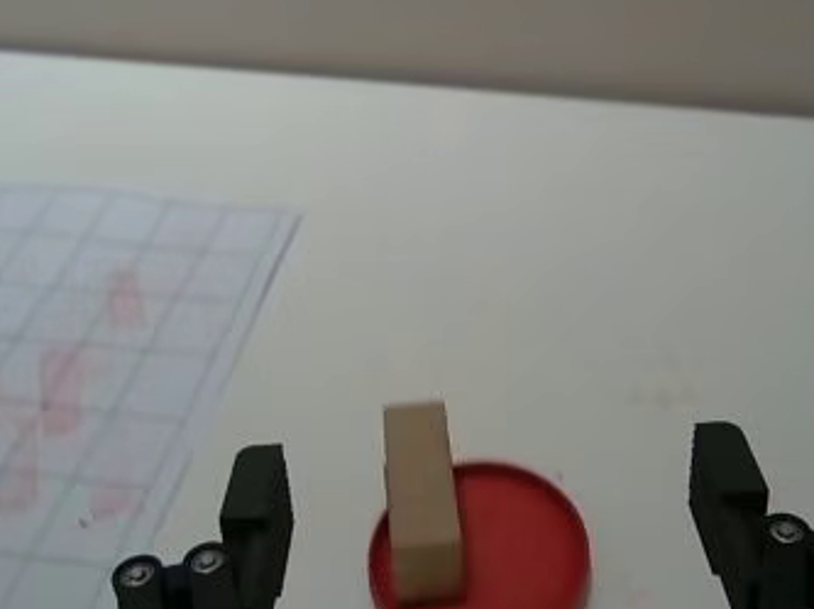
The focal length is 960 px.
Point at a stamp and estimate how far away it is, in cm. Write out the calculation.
Location: (421, 500)
Endpoints: (412, 405), (432, 602)
Apparent size = √((432 − 412)² + (602 − 405)²) = 198 px
Physical size ≈ 5.4 cm
Distance = focal length × physical size / apparent size = 960 × 5.4 / 198 = 26.2 cm
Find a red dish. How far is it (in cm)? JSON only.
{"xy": [529, 568], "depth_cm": 27.6}
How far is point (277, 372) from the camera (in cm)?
34.3
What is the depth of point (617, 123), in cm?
45.2
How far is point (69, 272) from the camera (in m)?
0.38
